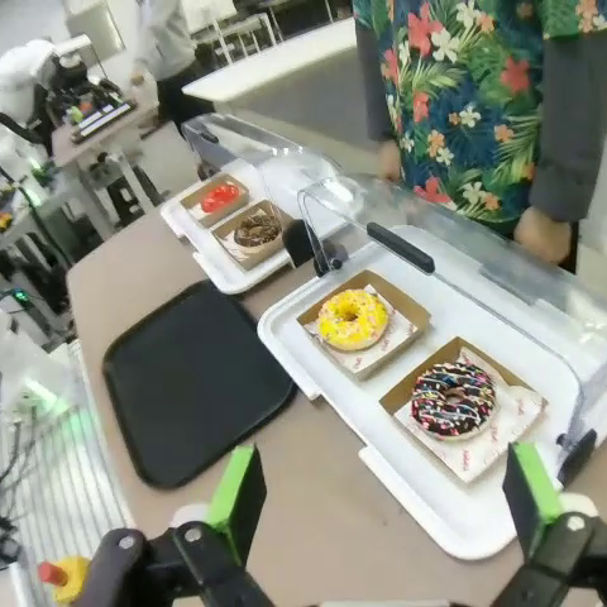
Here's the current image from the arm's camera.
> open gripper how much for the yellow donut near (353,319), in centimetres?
9.2 cm
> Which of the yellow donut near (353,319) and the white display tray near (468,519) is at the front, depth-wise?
The white display tray
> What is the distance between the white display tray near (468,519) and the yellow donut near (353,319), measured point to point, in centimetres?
30.5 cm
